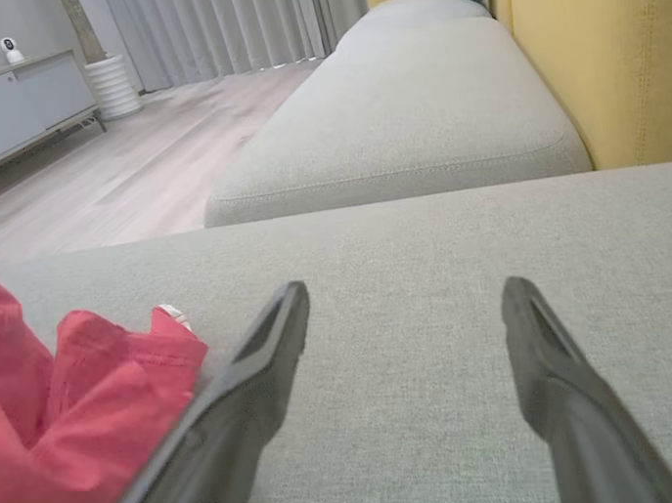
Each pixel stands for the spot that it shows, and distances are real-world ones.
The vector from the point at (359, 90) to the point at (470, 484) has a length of 0.81 metres.
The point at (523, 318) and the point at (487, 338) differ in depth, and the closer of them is the point at (523, 318).
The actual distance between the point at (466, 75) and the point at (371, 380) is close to 0.73 metres.
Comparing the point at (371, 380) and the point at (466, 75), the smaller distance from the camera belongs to the point at (371, 380).
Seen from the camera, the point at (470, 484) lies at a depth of 0.20 metres.
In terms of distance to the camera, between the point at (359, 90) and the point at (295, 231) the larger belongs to the point at (359, 90).
